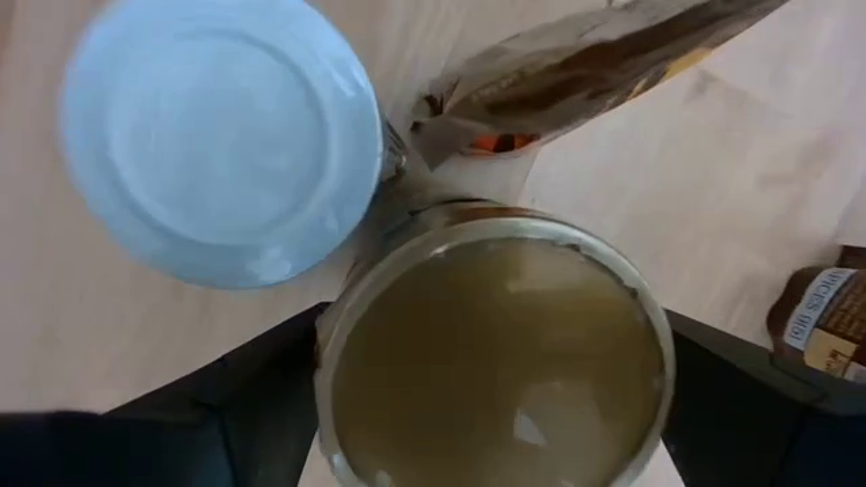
Q: how far are the fingertips from the brown sachet?
Answer: 65 mm
What is the full left/right, up/down, forward/back move of the jaws toward the white-lidded jar at (221, 140)?
Answer: left: 40 mm, up: 48 mm and back: 35 mm
The tan-lidded jar at (494, 359) closer than 94 mm to the fingertips? (Y/N)
Answer: Y
